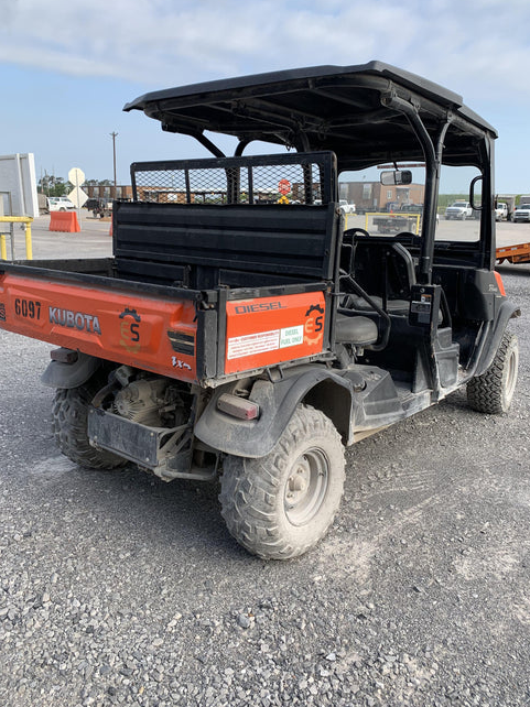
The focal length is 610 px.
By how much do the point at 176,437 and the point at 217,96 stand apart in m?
1.91

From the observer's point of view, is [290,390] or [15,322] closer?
[290,390]

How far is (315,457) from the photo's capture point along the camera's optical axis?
125 inches

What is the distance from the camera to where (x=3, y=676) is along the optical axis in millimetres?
2285

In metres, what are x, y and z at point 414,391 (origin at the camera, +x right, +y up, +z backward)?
(1.00, -0.25, -4.07)

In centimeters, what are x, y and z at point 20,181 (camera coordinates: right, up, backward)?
(-472, 333, -1183)

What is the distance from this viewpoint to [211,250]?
147 inches

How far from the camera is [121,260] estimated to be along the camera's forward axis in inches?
168

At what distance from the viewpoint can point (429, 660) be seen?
243 centimetres

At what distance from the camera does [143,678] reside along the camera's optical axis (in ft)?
7.54

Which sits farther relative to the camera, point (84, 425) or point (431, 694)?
point (84, 425)

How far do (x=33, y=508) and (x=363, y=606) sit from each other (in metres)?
1.94

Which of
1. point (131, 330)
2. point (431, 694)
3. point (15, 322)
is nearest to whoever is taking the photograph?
point (431, 694)

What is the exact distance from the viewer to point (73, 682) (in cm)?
227

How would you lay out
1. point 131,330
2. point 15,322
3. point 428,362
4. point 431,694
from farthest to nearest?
point 428,362, point 15,322, point 131,330, point 431,694

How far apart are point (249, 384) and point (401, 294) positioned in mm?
2101

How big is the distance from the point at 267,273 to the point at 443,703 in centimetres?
224

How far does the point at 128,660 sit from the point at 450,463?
2751 millimetres

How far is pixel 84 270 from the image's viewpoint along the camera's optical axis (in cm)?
426

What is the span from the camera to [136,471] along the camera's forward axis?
4095 mm

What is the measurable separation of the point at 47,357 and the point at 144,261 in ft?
10.1

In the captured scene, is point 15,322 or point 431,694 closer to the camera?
point 431,694

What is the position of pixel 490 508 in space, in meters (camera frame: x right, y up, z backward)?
(1.38, -0.94, -3.72)
